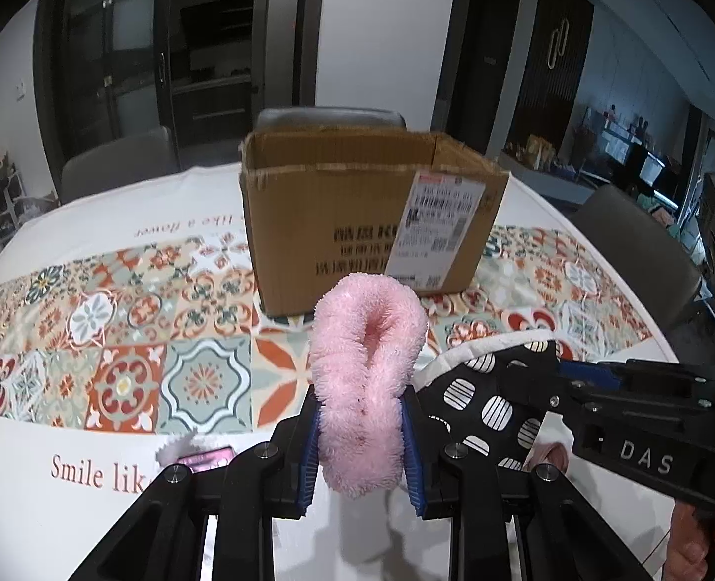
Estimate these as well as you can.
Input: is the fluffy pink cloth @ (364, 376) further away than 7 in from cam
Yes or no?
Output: no
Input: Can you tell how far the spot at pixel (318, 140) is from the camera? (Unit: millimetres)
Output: 313 mm
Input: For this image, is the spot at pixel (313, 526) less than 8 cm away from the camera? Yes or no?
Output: no
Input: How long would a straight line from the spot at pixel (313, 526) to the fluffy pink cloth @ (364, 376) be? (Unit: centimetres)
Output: 14.5 cm
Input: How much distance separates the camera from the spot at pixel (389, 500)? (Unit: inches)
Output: 7.1 in
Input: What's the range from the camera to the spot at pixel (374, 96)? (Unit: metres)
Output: 1.219 m
